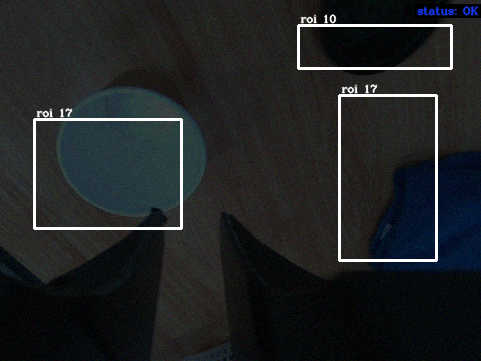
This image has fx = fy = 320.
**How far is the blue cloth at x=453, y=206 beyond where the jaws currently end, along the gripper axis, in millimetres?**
91 millimeters

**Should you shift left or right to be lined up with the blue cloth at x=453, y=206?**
right

